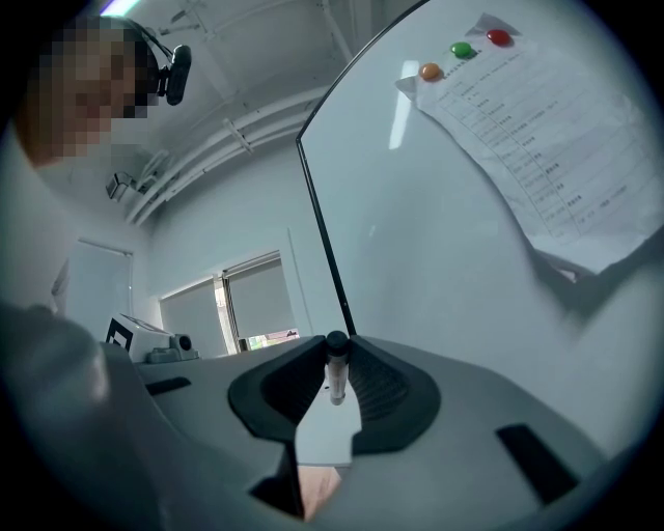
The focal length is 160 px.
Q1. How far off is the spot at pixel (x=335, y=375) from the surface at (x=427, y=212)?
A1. 0.6 feet

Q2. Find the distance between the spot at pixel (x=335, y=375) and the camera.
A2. 0.3 feet

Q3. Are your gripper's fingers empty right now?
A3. No, a slim object with a dark end is between them.

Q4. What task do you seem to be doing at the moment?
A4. I seem to be holding a slim, dark-capped object, perhaps a marker, in front of a whiteboard, possibly to write on it.

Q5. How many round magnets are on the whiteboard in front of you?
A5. There are three round magnets on the whiteboard.

